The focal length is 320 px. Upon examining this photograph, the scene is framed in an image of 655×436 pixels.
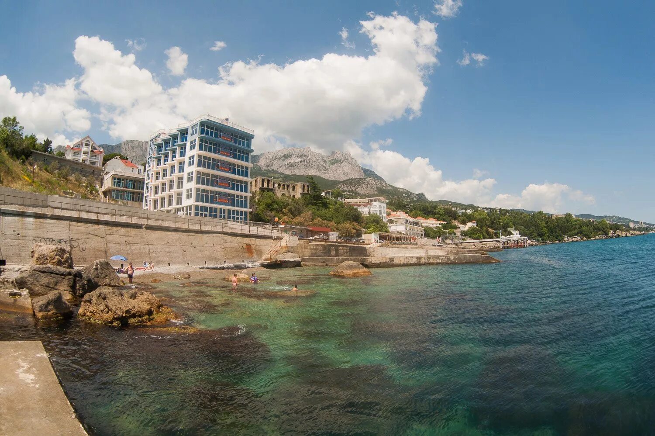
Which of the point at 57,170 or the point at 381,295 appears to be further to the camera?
the point at 57,170

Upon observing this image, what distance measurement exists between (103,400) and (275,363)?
14.5 feet

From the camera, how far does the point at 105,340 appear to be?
452 inches

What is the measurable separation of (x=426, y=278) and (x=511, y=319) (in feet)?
59.8

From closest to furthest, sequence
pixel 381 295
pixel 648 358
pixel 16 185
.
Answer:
pixel 648 358 → pixel 381 295 → pixel 16 185

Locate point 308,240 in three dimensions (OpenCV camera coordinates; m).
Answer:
(-3.19, 3.77, 53.06)

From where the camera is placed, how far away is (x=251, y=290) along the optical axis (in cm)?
2450

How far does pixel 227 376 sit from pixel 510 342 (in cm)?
1022

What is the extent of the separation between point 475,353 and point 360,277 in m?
23.6

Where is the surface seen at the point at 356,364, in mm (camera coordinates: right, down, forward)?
(917, 4613, 10195)

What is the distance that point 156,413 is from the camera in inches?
282

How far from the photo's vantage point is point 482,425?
7.02 metres

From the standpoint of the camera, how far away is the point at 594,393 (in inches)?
326

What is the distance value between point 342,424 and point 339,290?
18082 millimetres

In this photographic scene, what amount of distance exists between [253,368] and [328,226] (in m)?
69.6

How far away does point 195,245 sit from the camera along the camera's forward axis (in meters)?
40.0

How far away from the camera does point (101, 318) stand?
13453 millimetres

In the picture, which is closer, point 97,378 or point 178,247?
point 97,378

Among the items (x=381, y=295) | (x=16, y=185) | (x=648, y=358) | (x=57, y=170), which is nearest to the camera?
(x=648, y=358)

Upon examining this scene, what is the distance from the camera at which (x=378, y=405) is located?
773 cm

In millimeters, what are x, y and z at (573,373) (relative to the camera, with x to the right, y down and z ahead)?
(7229, 4560, 9484)

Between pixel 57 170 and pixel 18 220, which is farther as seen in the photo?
pixel 57 170

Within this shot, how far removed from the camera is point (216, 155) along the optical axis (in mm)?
54031
